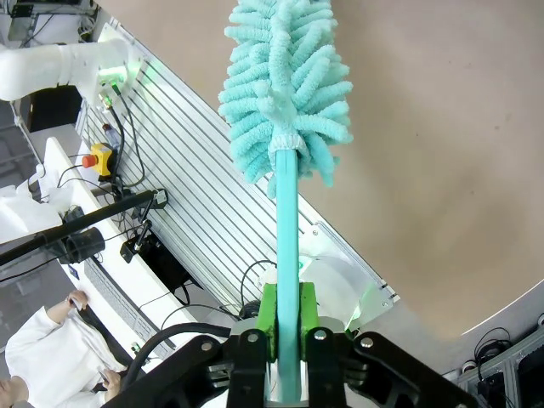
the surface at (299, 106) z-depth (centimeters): 13.4
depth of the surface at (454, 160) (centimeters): 33.2
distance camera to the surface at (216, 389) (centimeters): 9.8
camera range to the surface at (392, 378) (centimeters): 8.3
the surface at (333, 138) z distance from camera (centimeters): 14.2
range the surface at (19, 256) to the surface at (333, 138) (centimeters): 52.3
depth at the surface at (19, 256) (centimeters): 38.4
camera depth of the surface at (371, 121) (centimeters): 36.7
